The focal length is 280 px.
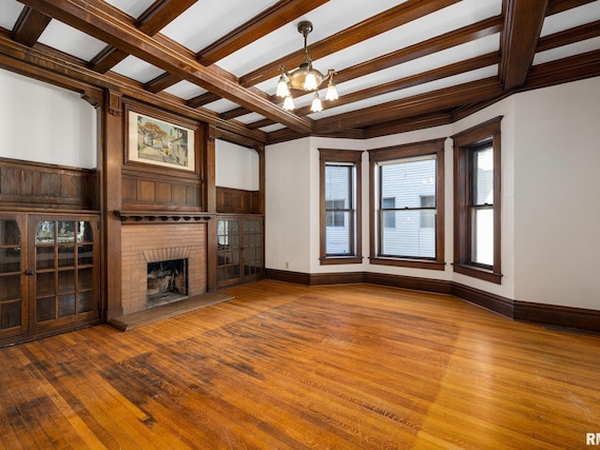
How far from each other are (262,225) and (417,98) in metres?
3.73

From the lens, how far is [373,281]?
554 centimetres

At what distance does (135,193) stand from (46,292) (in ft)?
5.20

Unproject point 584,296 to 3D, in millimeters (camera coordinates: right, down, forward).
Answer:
(3326, 838, 3285)

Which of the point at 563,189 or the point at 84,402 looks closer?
the point at 84,402

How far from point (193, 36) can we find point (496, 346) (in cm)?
443

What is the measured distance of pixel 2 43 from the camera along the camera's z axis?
2.75 m

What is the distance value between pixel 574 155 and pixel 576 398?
2.72 meters

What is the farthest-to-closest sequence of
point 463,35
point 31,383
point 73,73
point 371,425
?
point 73,73, point 463,35, point 31,383, point 371,425

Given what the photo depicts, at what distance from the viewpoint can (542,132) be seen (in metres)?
3.46

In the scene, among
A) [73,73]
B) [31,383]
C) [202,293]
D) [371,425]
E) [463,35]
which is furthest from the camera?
[202,293]

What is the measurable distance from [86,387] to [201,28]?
3.31m

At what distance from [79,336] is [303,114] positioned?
14.2 ft

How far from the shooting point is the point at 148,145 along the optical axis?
4120 millimetres

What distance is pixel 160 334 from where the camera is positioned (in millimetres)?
3221

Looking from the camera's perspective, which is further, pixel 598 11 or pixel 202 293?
pixel 202 293

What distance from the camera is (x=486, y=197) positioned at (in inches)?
169

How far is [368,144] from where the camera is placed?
555cm

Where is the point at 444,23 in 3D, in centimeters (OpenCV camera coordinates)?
(137, -191, 266)

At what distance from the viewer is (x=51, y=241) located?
124 inches

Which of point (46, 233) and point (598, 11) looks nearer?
point (598, 11)

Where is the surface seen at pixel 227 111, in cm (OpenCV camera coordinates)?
(-125, -196, 481)

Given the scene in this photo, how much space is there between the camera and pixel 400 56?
3108mm
